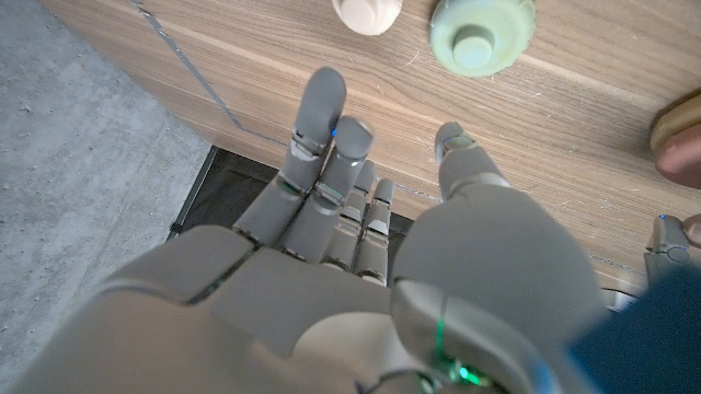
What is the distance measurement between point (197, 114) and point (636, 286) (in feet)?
3.665

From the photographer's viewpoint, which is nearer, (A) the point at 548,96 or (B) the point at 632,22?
(B) the point at 632,22

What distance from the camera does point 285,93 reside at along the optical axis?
34.7 centimetres

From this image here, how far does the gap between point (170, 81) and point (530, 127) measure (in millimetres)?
564

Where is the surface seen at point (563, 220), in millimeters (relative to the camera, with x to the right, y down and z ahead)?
(347, 22, 406)

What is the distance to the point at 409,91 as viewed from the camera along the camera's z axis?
0.256 m

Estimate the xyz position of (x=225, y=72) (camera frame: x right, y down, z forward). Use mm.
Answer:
(-185, -176, 350)

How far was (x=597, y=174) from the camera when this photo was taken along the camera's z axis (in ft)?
0.898

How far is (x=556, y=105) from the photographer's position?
0.687ft

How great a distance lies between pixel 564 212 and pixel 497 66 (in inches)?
12.85

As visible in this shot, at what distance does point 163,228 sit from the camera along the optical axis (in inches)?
28.98

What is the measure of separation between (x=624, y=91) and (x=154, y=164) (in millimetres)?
850

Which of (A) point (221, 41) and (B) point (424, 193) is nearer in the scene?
(A) point (221, 41)

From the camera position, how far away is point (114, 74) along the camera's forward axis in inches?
18.87

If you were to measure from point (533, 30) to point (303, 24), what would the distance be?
0.597 feet

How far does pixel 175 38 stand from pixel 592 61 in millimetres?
434

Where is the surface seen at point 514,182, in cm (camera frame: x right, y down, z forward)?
(22.7, -3.1, 34.8)

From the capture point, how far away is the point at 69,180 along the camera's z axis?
46.6cm

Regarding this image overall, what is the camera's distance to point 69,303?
0.541m

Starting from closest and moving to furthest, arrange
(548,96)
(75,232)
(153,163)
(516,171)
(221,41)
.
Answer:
1. (548,96)
2. (221,41)
3. (516,171)
4. (75,232)
5. (153,163)

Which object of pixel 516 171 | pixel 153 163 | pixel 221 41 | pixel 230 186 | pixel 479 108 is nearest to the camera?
pixel 479 108

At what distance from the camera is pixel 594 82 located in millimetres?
181

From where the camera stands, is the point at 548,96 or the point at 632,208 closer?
the point at 548,96
